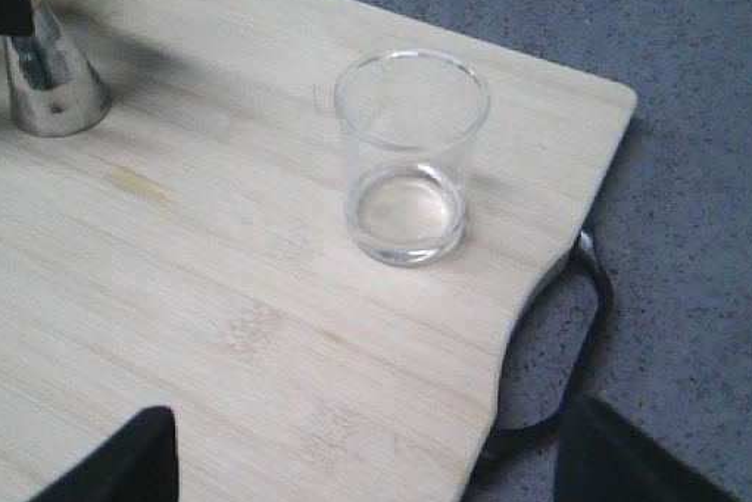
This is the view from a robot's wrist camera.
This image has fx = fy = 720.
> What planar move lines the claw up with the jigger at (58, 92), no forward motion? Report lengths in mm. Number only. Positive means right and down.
-123, -31
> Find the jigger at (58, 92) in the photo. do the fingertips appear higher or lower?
lower
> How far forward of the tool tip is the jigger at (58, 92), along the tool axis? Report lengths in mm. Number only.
193
